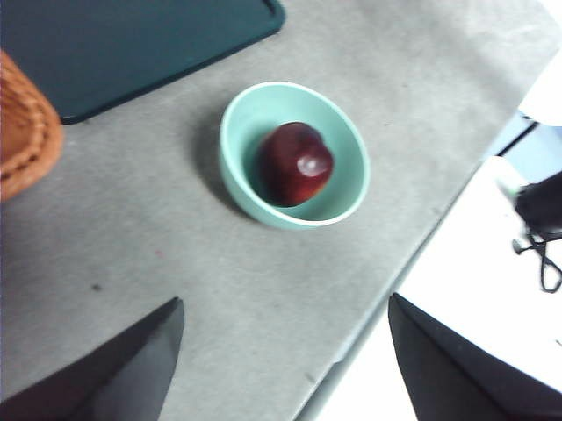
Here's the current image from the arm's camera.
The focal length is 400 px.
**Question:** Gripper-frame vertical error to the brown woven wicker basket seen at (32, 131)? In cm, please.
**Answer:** Up: 3.6 centimeters.

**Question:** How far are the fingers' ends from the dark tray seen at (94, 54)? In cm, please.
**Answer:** About 28.3 centimeters.

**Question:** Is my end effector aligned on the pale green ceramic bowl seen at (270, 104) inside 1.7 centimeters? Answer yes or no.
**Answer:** No.

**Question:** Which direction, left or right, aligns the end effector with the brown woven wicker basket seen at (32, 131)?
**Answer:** Left.

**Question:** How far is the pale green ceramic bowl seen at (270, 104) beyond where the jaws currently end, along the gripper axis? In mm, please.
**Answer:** About 230 millimeters.

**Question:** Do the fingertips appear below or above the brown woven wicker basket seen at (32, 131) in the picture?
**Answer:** Below.

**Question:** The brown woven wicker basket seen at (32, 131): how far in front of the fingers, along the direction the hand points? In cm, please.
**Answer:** About 10.9 centimeters.

